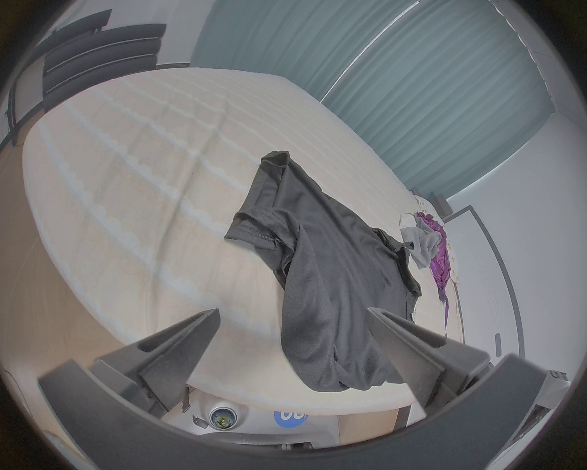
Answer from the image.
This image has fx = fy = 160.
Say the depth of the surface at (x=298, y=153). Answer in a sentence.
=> The camera sees the surface at (x=298, y=153) at a depth of 14.0 inches.
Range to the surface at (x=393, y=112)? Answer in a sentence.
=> The range from the camera to the surface at (x=393, y=112) is 40.5 inches.
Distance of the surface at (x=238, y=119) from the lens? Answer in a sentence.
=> From where the picture was taken, the surface at (x=238, y=119) is about 11.7 inches away.
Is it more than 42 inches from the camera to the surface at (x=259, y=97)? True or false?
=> False
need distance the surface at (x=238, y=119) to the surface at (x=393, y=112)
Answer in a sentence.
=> Taking depth into account, the surface at (x=238, y=119) and the surface at (x=393, y=112) are 58.5 inches apart.
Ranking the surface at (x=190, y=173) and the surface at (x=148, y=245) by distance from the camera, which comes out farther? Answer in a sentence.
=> Comparing how far the surface at (x=190, y=173) and the surface at (x=148, y=245) are from the camera, the farther is the surface at (x=190, y=173).
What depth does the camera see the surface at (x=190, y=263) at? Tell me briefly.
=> The depth of the surface at (x=190, y=263) is 5.6 inches.
